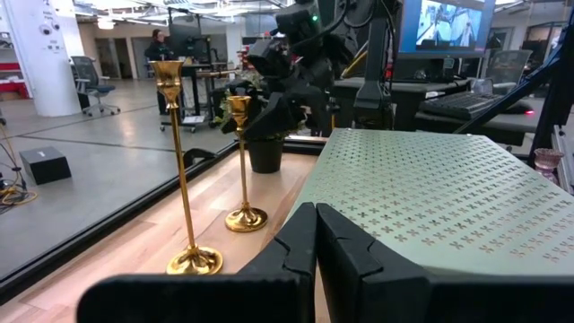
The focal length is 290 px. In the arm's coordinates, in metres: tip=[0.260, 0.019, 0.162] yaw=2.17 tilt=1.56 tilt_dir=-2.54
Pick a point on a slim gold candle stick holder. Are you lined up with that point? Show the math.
Slim gold candle stick holder: pixel (198, 260)
Where the gripper would land if lowered vertically: (313, 318)
Gap right in the image ≈ -0.127 m
Gap up in the image ≈ 0.202 m
Image right, in the arm's axes = (cos(yaw), sin(yaw)) = (cos(2.17), sin(2.17)) = (-0.564, 0.826)
Image up, in the arm's axes = (-sin(yaw), cos(yaw)) = (-0.826, -0.564)
Move = gap right × image right + gap up × image up = -0.127 × (-0.564, 0.826) + 0.202 × (-0.826, -0.564) = (-0.095, -0.219) m
Goal = tip + move = (0.260, 0.019) + (-0.095, -0.219) = (0.165, -0.200) m
Length of the move = √((-0.095)² + (-0.219)²) = 0.239 m
Lined up (within 0.02 m)? 0.239 ≥ 0.02, so no
